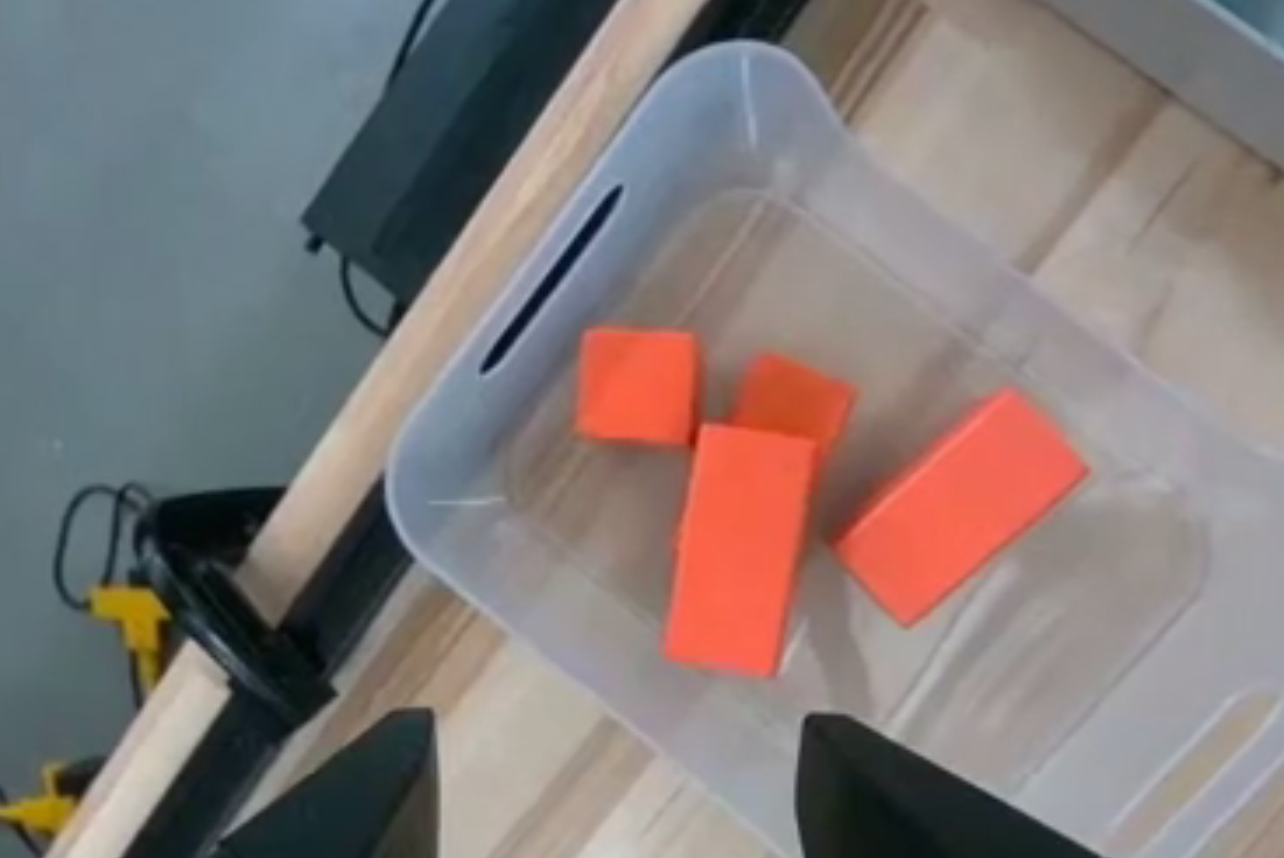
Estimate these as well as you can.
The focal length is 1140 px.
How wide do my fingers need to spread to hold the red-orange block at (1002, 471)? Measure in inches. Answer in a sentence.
The red-orange block at (1002, 471) measures 1.2 inches across.
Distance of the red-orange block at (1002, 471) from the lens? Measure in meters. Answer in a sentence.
The red-orange block at (1002, 471) is at a depth of 0.284 meters.
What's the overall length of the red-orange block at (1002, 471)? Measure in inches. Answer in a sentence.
Along its longest axis, the red-orange block at (1002, 471) measures 2.4 inches.
